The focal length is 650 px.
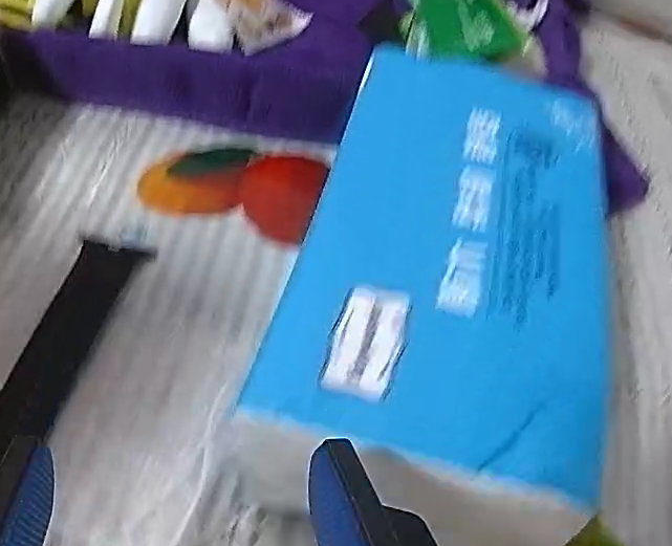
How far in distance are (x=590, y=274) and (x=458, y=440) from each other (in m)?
0.06

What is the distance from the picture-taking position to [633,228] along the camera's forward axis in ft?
0.86

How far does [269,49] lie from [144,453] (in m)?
0.21

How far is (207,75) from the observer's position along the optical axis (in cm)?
26.1

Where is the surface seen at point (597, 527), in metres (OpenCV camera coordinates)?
(0.086, 0.077, 0.180)

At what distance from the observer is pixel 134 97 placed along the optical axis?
0.911ft

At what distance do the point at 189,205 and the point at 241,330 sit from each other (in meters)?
0.06

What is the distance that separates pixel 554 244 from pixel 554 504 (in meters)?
0.07

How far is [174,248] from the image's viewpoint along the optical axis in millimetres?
236

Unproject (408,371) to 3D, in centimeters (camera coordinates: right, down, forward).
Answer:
(1.7, 2.2, 14.4)

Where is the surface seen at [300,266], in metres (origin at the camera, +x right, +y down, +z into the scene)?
(-0.009, -0.002, 0.163)

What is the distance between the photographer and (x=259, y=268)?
0.769 ft

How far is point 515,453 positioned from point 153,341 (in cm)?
12.7

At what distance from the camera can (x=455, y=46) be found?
0.26 meters

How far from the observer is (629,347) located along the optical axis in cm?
22.3

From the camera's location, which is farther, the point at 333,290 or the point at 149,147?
the point at 149,147

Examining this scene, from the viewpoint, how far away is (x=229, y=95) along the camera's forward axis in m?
0.27

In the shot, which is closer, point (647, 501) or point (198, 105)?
point (647, 501)

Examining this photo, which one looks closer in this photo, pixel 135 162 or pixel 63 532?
pixel 63 532

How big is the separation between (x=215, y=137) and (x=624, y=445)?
0.677 ft

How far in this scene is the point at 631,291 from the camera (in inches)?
9.47

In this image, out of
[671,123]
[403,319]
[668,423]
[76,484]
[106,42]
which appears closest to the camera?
[403,319]

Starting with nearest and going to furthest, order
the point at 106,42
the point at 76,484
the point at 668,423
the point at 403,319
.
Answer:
the point at 403,319, the point at 76,484, the point at 668,423, the point at 106,42
